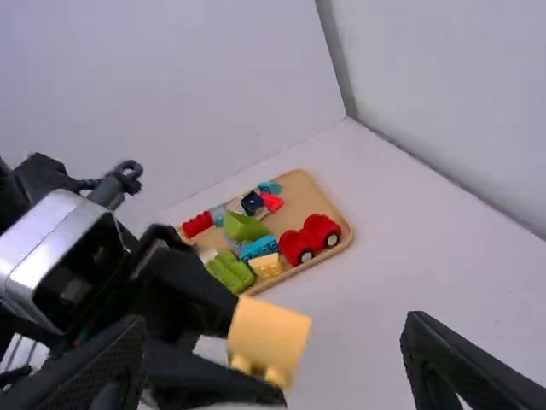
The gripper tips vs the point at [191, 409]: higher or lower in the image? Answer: The gripper tips are higher in the image.
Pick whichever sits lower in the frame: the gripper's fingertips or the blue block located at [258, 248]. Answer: The gripper's fingertips are lower in the frame.
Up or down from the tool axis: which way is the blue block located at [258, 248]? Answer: You'd move down.
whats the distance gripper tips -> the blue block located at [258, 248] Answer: Something like 43.8cm.
